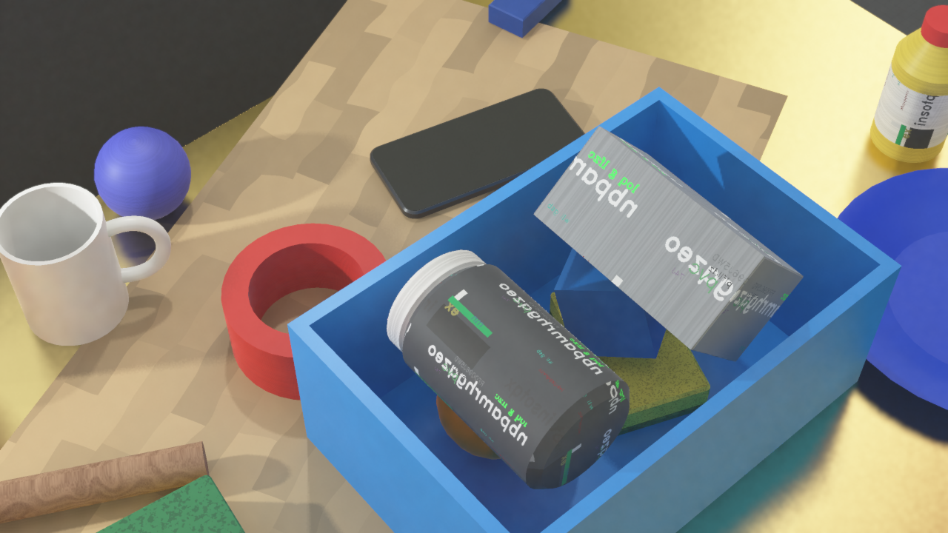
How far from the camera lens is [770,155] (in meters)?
1.032

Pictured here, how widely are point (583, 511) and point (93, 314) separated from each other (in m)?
0.377

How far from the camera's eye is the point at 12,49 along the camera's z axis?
1269 mm

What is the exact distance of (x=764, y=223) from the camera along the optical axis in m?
0.878

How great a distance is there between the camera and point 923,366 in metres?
0.898

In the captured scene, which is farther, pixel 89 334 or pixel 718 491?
pixel 89 334

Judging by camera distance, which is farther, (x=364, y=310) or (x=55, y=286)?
(x=55, y=286)

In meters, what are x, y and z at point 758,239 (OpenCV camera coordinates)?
(0.185, -0.018, 0.892)

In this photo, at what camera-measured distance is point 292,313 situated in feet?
3.077

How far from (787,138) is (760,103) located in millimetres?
41

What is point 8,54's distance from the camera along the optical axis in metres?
1.269

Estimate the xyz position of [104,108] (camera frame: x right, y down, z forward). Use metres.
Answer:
(-0.374, -0.160, 1.392)

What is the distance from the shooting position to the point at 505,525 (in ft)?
2.731

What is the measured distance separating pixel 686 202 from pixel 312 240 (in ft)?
0.887

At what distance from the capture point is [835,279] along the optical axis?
0.851m

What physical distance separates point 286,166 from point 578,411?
397 millimetres

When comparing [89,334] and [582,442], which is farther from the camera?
[89,334]
